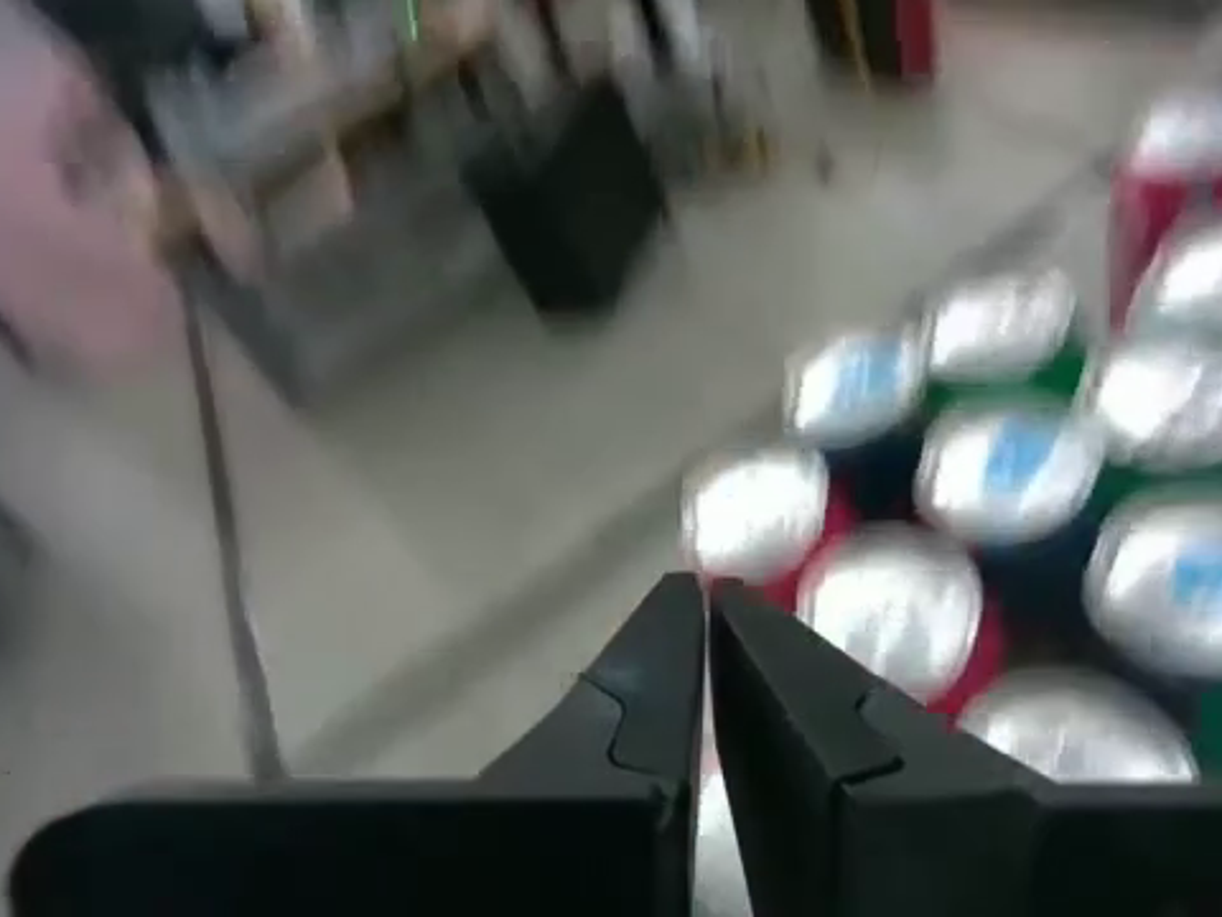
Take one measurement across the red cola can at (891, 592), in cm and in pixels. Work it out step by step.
Physical span ≈ 6.3 cm
Opposite edges: (830, 548), (1001, 671)
Apparent span = sqrt((1001 - 830)^2 + (671 - 548)^2) = 211 px
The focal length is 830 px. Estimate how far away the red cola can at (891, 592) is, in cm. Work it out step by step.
Distance from the camera = focal length * physical span / apparent span = 830 * 6.3 / 211 = 24.8 cm
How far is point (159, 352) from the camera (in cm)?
388.5
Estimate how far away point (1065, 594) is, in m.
0.233
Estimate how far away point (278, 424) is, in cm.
293.7
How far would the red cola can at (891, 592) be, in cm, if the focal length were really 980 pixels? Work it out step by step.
Distance from the camera = focal length * physical span / apparent span = 980 * 6.3 / 211 = 29.3 cm
